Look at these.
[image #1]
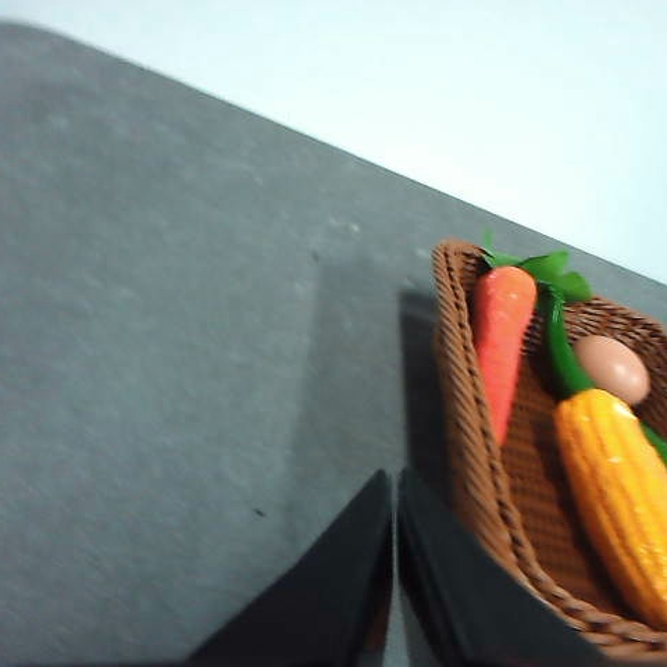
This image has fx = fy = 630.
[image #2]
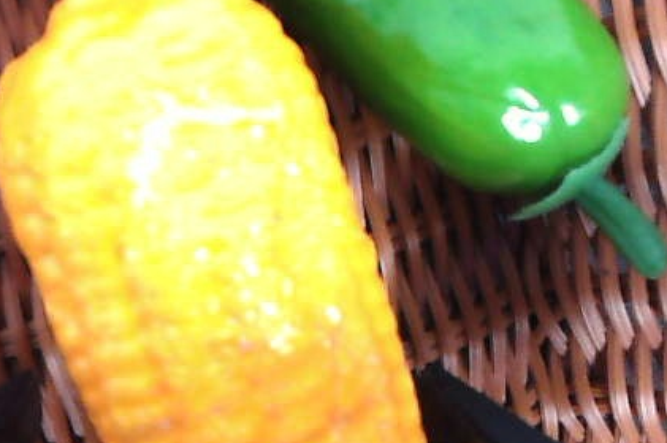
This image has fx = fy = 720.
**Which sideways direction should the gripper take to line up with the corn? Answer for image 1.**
right

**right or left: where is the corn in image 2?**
left

